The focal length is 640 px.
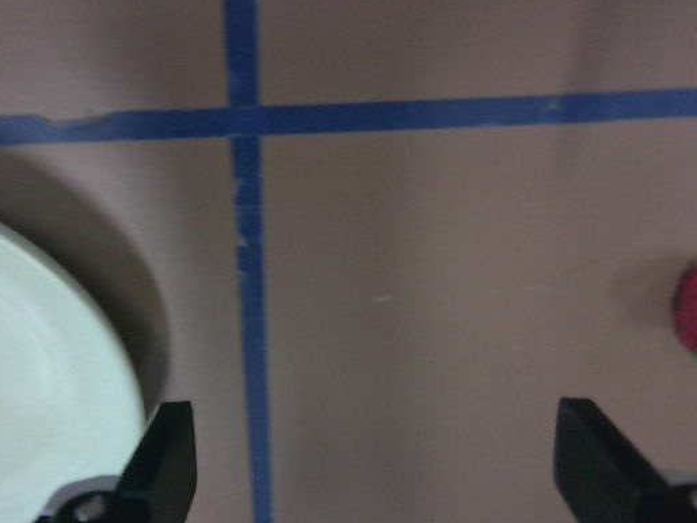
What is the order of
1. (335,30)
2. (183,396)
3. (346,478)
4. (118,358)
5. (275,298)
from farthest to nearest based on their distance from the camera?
(346,478)
(183,396)
(275,298)
(118,358)
(335,30)

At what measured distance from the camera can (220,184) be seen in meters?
0.211

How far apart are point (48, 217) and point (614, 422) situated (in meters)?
0.254

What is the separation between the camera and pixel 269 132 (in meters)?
0.203

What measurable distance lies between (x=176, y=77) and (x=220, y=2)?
0.086 feet

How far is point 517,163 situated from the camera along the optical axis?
0.715 ft

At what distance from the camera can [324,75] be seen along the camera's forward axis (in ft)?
0.641

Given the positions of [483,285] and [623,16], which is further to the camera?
[483,285]

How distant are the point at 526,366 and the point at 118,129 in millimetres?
185

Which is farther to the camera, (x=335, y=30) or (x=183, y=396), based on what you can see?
(x=183, y=396)

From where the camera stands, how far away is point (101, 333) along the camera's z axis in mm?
214

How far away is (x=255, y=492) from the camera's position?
29.6 centimetres

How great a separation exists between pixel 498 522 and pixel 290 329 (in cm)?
16.6

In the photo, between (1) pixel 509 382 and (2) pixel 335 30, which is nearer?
(2) pixel 335 30

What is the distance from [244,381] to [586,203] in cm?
14.8

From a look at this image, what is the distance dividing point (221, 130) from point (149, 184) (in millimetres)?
31

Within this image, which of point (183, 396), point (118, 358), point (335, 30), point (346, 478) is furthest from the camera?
point (346, 478)

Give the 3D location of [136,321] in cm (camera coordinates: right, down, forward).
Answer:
(-8.0, 2.3, 23.7)

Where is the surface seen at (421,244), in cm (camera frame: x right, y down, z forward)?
(2.6, -0.6, 23.1)

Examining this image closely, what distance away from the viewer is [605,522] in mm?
120

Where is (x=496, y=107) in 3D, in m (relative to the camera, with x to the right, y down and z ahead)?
(0.048, -0.050, 0.207)

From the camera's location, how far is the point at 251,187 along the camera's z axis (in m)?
0.213

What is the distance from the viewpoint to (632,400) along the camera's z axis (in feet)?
0.944
